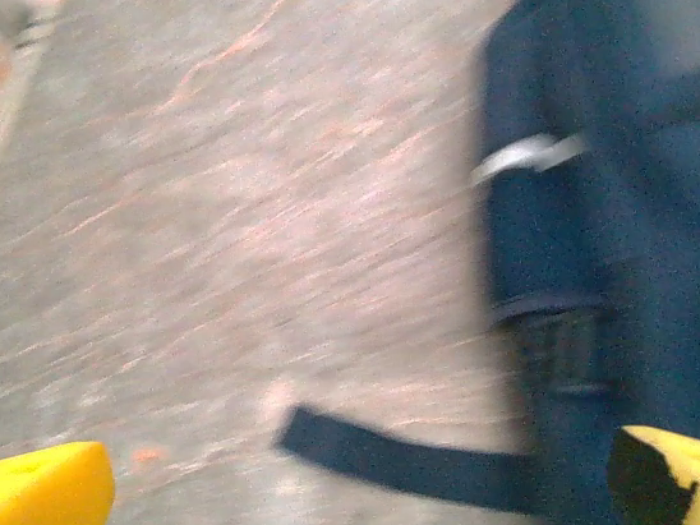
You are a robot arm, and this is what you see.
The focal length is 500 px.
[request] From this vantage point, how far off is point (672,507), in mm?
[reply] It's roughly 77 mm from the lens.
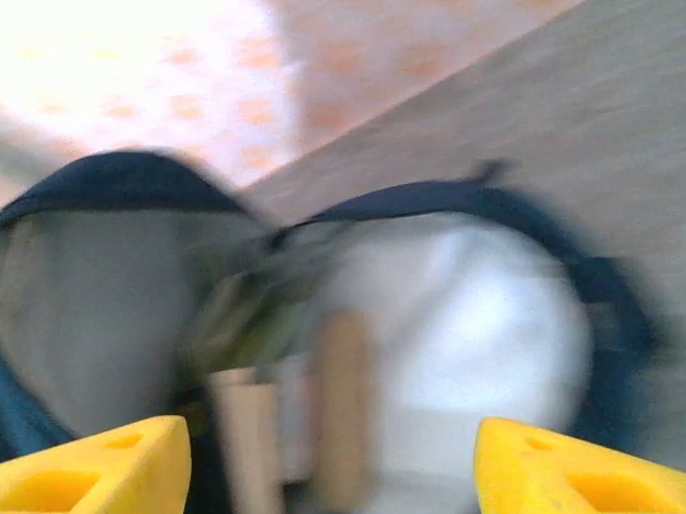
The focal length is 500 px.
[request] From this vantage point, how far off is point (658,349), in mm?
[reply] It's roughly 332 mm from the lens.
